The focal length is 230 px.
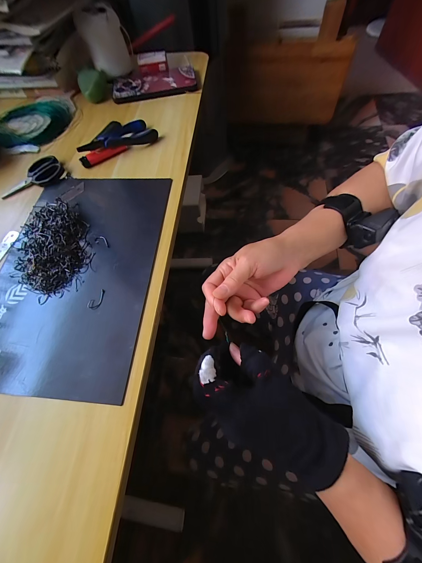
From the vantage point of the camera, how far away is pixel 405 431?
194mm

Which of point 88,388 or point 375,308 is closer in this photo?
point 88,388

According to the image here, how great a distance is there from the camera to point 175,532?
0.76 metres

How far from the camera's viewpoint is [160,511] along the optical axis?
78.0 cm

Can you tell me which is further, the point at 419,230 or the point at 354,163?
the point at 354,163

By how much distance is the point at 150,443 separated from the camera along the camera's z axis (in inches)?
33.91

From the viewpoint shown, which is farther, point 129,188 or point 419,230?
point 129,188

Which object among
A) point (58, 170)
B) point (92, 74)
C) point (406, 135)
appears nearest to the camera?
point (406, 135)

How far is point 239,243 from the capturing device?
125.6 centimetres

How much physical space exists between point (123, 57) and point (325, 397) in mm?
754

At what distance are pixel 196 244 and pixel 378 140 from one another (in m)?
1.53

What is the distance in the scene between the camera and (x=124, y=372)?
22.9 cm

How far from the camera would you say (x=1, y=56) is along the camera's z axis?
1.314 ft

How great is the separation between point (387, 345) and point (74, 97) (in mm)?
677

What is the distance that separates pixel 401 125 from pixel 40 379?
244.7 cm

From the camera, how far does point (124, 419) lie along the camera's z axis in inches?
8.42

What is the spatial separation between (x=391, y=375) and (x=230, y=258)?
210mm

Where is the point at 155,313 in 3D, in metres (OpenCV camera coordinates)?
(-0.063, 0.037, 0.259)

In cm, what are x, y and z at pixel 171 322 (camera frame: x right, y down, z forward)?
(-18.7, 19.5, 107.9)

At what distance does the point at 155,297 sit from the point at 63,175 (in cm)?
27.2

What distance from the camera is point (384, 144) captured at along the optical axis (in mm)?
1601

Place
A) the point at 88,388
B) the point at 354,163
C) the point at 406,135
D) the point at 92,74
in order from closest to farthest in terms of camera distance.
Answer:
the point at 88,388 < the point at 406,135 < the point at 92,74 < the point at 354,163

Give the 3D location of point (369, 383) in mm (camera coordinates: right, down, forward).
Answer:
(176, 113, 252)
